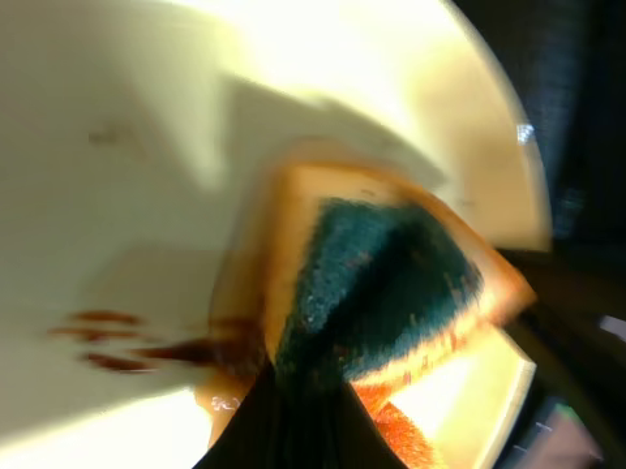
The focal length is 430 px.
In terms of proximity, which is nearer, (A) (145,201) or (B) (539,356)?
(A) (145,201)

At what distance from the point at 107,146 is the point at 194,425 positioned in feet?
0.211

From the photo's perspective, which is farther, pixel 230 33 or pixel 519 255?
pixel 519 255

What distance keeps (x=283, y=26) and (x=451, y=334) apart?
0.076 m

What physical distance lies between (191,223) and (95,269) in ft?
0.063

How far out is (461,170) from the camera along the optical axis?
0.106 metres

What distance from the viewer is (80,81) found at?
67 mm

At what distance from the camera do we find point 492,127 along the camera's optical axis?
0.098 metres

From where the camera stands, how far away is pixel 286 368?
74mm

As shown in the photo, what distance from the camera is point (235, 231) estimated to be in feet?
0.277

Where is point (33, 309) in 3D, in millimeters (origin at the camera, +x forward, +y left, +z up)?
(74, 51, -14)

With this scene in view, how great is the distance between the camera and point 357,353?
82mm

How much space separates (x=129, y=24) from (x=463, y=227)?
0.264 feet

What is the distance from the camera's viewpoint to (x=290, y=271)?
0.270 feet

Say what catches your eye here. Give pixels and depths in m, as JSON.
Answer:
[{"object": "sponge", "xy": [387, 282], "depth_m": 0.090}]

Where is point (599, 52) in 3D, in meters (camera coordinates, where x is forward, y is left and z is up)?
(0.121, -0.081, 0.051)

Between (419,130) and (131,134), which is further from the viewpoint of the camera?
(419,130)

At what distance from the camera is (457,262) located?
97 mm
